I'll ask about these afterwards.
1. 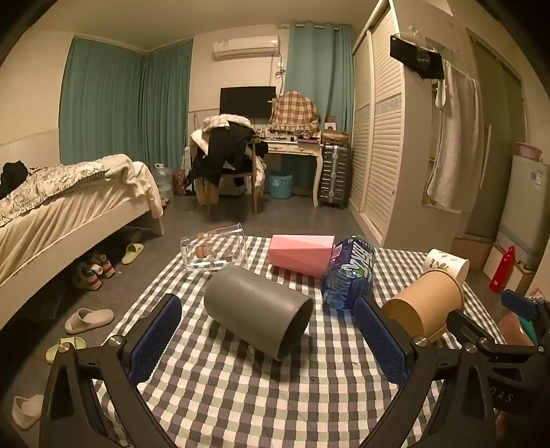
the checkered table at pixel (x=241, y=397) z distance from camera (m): 0.15
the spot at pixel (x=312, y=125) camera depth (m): 2.21
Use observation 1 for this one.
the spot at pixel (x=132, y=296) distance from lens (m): 0.90
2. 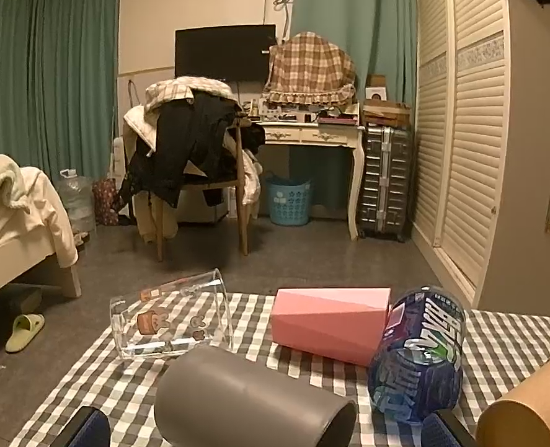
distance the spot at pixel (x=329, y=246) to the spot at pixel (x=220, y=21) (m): 1.83
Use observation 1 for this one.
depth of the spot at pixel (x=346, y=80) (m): 1.95
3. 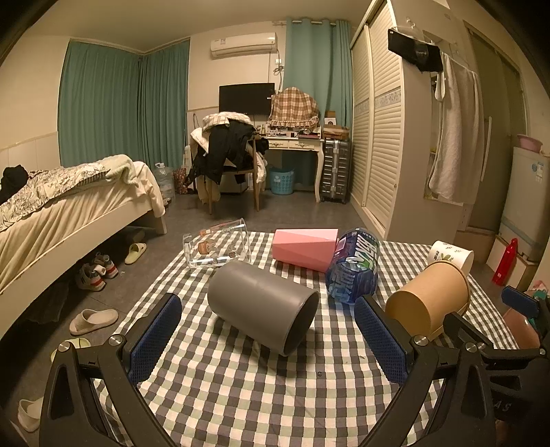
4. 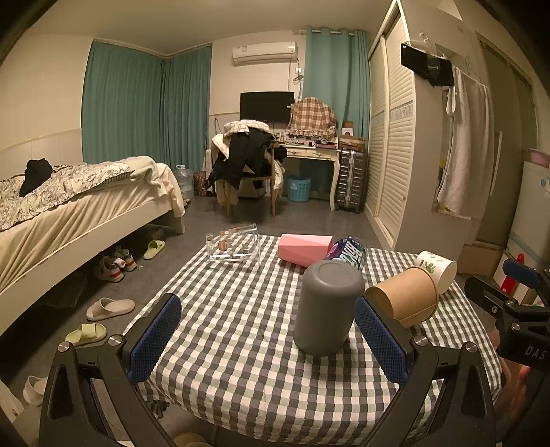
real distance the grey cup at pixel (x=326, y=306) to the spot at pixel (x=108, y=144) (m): 3.12
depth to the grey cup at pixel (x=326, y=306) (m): 0.19
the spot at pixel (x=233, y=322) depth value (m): 0.26
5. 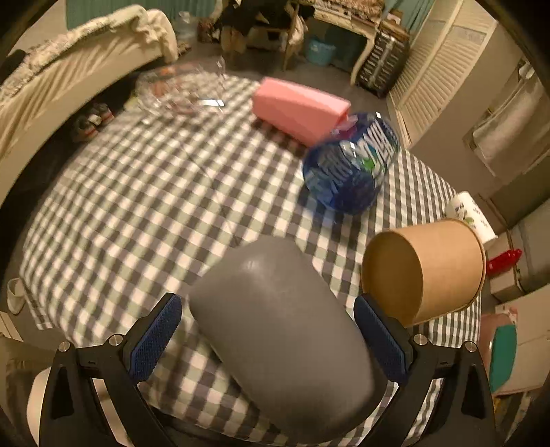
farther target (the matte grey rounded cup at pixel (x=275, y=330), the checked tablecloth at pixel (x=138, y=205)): checked tablecloth
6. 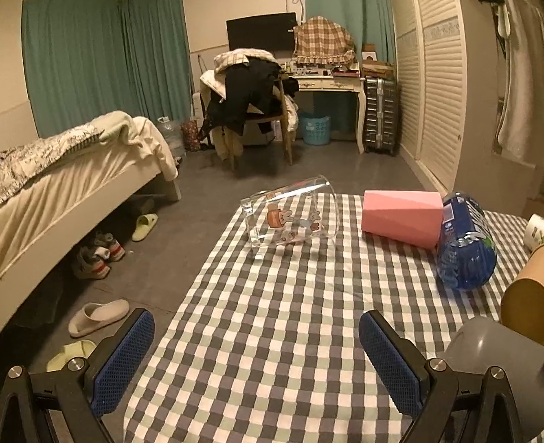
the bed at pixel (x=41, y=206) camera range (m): 0.63
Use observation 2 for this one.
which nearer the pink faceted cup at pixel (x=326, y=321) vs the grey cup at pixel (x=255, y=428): grey cup
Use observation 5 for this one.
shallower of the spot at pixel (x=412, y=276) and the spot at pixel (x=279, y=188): spot at pixel (x=412, y=276)
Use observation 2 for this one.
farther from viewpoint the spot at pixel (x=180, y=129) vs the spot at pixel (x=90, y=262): spot at pixel (x=90, y=262)
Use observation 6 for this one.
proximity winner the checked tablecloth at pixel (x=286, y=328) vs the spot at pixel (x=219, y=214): checked tablecloth at pixel (x=286, y=328)
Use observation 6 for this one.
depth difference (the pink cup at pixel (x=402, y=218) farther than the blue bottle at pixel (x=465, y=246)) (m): 0.07
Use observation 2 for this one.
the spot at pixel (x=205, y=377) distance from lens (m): 0.18
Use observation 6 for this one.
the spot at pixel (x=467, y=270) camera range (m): 0.18
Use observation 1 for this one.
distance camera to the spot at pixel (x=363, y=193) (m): 1.81
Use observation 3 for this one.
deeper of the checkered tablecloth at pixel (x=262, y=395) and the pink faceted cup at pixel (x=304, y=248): pink faceted cup
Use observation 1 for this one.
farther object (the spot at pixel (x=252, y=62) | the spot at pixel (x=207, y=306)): spot at pixel (x=252, y=62)
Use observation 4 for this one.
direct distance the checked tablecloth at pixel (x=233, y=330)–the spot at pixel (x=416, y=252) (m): 1.40
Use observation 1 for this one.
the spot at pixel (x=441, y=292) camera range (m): 0.16
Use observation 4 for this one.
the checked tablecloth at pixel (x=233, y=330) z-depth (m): 0.25
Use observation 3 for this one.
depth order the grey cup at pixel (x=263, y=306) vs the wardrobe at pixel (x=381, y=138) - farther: wardrobe
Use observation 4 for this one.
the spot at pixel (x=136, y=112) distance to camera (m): 2.32
